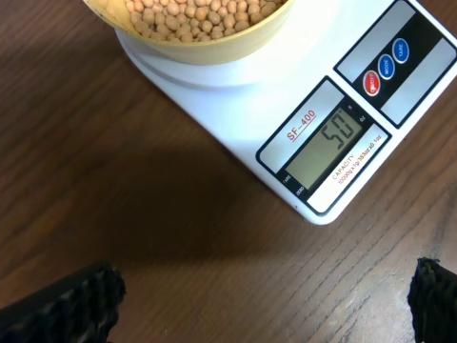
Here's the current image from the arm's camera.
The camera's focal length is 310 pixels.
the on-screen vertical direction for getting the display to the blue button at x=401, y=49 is up
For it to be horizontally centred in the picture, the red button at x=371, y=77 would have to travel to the left.
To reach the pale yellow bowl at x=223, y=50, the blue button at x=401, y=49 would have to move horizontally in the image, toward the left.
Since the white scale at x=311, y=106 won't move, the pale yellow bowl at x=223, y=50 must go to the right in the image to meet it.
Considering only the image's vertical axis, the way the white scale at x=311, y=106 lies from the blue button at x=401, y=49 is down.
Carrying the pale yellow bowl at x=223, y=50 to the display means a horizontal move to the right in the frame.
